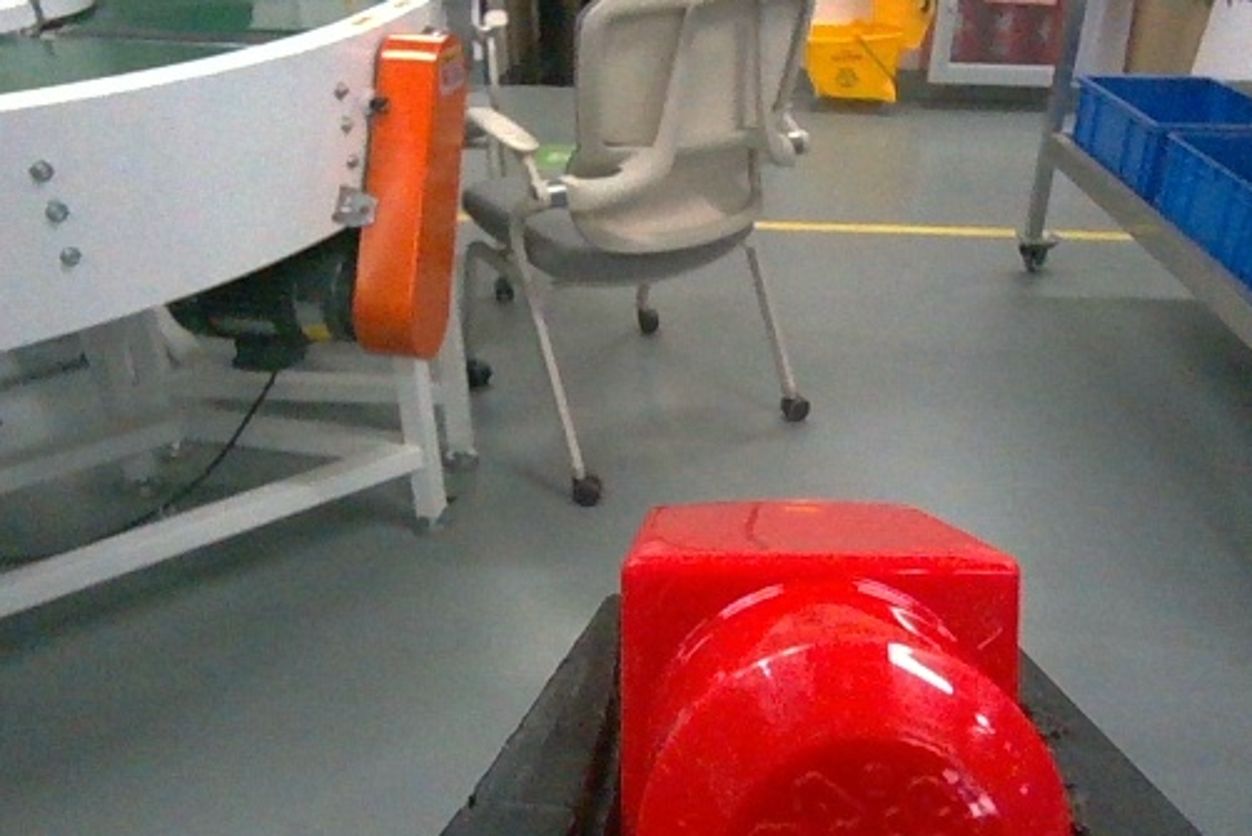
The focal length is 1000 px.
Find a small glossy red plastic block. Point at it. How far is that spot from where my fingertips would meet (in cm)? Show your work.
Where the fingertips would meet: at (778, 639), depth ≈ 10.1 cm
Small glossy red plastic block: at (846, 799), depth ≈ 6.1 cm
Forward = object depth − fingertip depth = 6.1 − 10.1 = -4.0 cm
Right of the fingertips ≈ 0.1 cm
Down from the fingertips ≈ 0.1 cm
Straight-line distance = √(forward² + right² + down²) = √((-4.0)² + 0.1² + 0.1²) = 4.0 cm
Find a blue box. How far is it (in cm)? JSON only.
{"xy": [1131, 113], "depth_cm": 220.1}
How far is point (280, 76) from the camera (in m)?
1.18
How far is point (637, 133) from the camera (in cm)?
157.4
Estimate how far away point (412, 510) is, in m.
1.81
